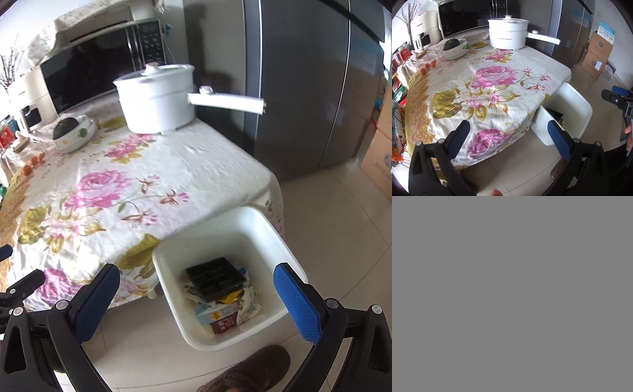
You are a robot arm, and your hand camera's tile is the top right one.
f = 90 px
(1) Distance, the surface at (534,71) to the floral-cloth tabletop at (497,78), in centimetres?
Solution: Somewhere around 14.9cm.
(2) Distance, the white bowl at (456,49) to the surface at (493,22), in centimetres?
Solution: Somewhere around 23.2cm.
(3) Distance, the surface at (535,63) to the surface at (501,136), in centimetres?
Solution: Somewhere around 33.1cm.
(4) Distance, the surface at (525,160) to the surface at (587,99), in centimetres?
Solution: Somewhere around 76.9cm.
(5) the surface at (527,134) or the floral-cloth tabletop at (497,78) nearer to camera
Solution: The floral-cloth tabletop at (497,78), it seems.
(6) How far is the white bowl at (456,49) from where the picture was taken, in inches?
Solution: Its depth is about 14.8in.
